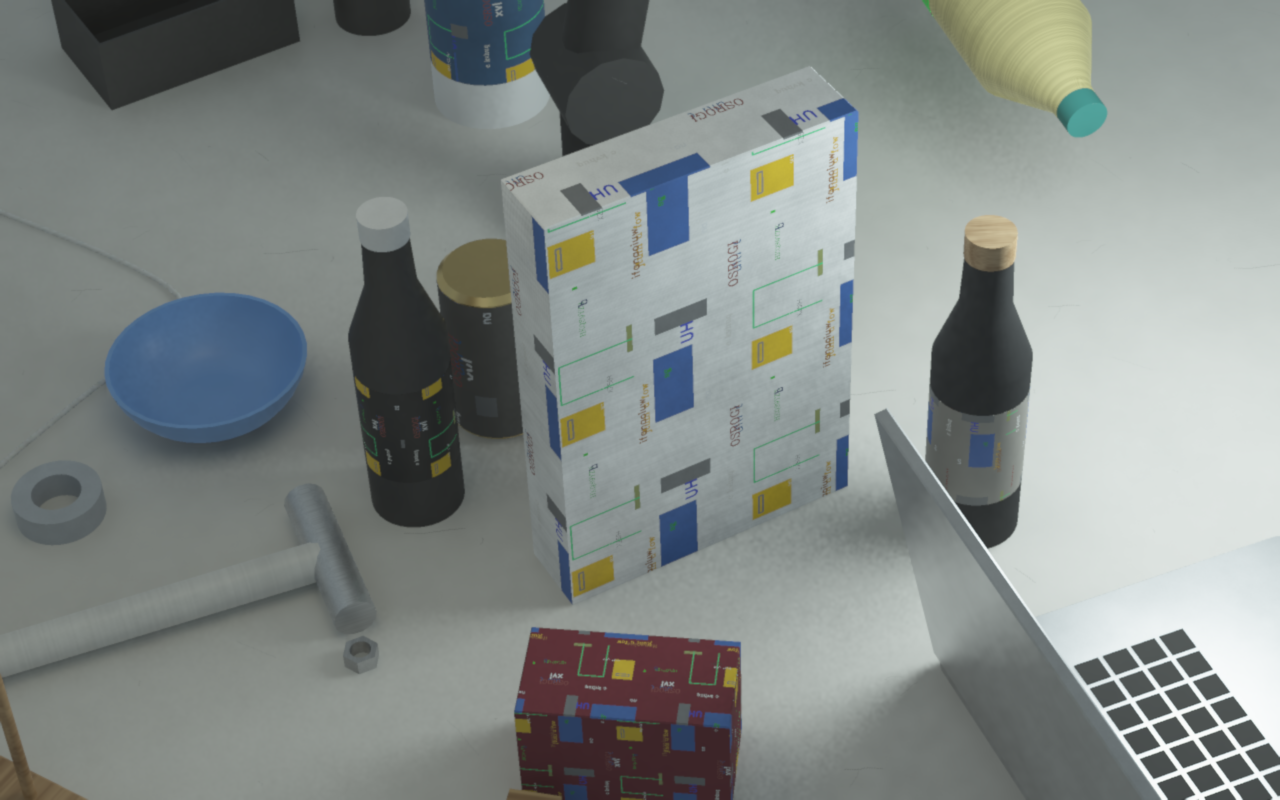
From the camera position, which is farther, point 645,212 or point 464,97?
point 464,97

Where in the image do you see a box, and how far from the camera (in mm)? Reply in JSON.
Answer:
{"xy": [684, 328], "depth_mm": 1502}

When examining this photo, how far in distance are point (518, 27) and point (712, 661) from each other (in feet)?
2.040

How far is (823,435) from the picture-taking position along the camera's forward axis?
1.625 meters

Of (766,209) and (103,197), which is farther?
(103,197)

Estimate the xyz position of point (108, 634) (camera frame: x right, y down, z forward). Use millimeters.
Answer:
(-320, 141, 1575)

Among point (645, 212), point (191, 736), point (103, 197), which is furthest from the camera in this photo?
point (103, 197)

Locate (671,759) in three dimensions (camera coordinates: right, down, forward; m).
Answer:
(0.017, 0.199, 1.453)

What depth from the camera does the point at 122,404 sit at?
1.688 metres

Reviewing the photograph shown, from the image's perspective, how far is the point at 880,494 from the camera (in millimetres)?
1663

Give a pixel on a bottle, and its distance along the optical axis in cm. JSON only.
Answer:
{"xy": [982, 386], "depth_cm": 153.1}

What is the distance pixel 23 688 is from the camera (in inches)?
61.75

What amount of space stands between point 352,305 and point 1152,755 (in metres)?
0.648

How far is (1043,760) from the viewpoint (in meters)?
1.384

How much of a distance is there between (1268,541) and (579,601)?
42.4cm

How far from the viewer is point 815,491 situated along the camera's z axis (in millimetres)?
1655

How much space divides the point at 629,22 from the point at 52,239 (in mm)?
460

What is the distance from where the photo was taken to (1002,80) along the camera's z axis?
178.8cm

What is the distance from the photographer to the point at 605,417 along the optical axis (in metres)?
1.514
